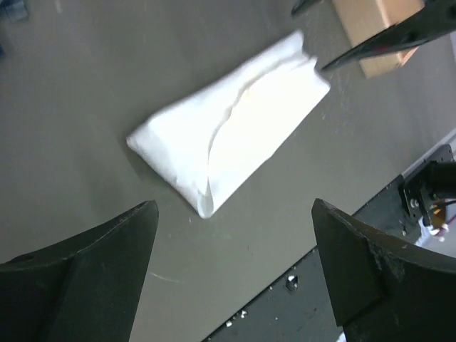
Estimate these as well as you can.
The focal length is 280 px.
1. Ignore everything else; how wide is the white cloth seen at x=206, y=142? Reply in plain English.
Maybe 9.4 cm.
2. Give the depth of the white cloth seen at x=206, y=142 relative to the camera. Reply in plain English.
24.8 cm.
